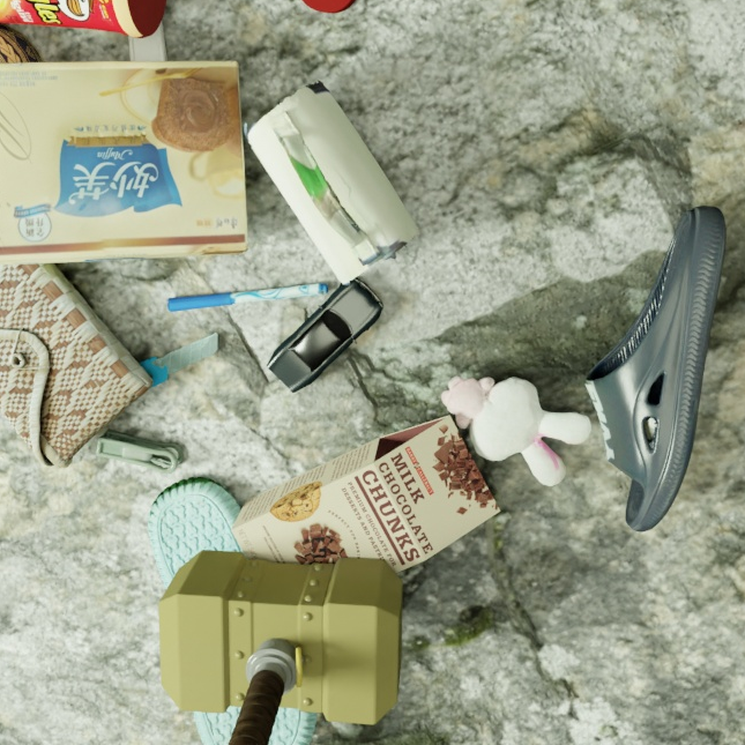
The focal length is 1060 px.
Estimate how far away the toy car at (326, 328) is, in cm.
90.6
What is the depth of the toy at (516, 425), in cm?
89.9
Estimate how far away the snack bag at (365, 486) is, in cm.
91.5
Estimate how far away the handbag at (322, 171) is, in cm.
80.9
